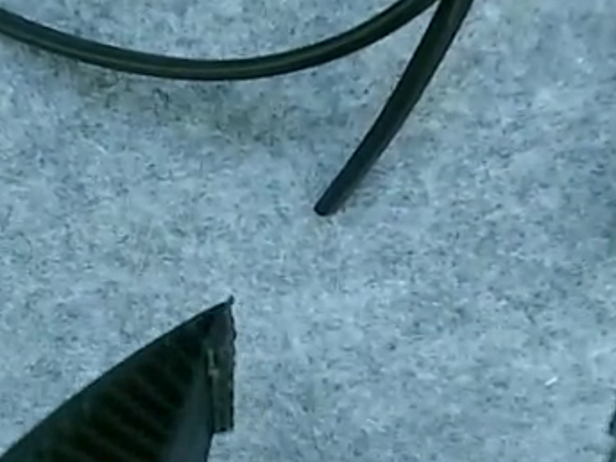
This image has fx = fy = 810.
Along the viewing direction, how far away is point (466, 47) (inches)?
5.9 inches
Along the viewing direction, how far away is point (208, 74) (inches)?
5.5 inches
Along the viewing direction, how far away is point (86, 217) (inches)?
6.4 inches
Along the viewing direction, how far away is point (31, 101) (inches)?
6.0 inches
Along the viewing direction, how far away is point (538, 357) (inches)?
6.7 inches
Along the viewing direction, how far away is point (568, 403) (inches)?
6.9 inches
